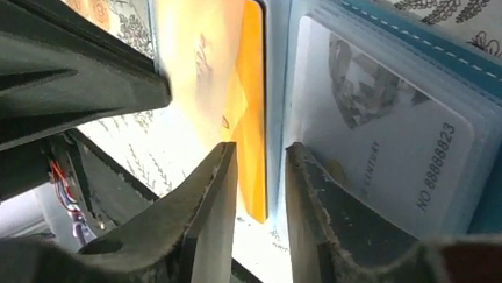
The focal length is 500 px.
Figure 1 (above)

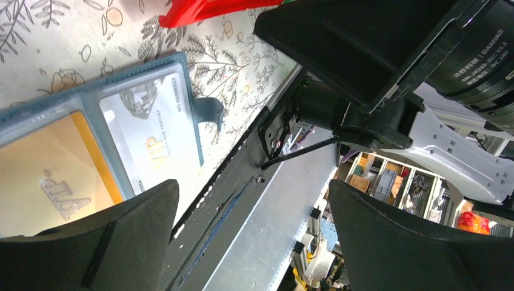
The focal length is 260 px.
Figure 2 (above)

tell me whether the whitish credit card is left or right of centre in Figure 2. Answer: Left
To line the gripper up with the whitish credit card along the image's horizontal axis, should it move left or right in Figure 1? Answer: Right
